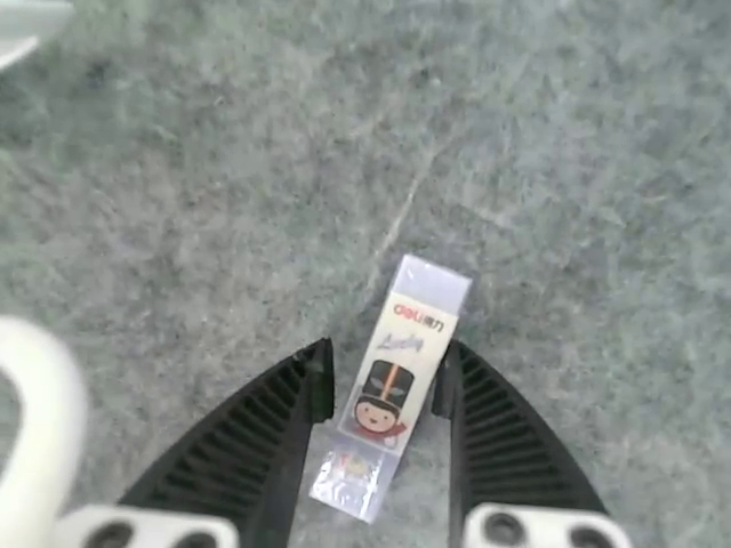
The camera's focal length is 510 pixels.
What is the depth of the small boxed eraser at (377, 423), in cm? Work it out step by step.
Physical span ≈ 6.1 cm
Opposite edges: (343, 511), (438, 266)
Span in the image = √((438 - 343)² + (511 - 266)²) = 263 px
Depth = focal length × physical span / span in the image = 510 × 6.1 / 263 = 11.8 cm
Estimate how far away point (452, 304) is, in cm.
11.5
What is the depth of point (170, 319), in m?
0.135
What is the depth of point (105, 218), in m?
0.134
